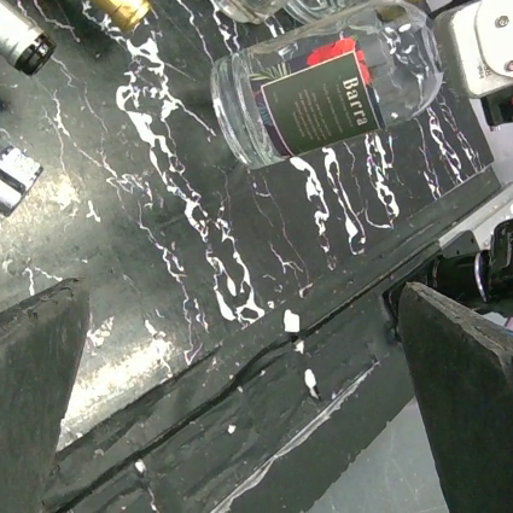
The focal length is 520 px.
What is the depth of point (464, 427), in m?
0.104
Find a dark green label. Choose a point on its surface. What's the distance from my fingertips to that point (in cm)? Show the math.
Where the fingertips would meet: pixel (241, 290), depth ≈ 14.9 cm
Dark green label: pixel (314, 93), depth ≈ 35.0 cm
Ahead = object depth - fingertip depth = 35.0 - 14.9 = 20.1 cm
Right of the fingertips ≈ 4.6 cm
Down from the fingertips ≈ -10.8 cm
Total distance = √(ahead² + right² + down²) = √(20.1² + 4.6² + (-10.8)²) = 23.3 cm
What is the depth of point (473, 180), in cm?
71.6
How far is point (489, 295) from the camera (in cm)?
51.5
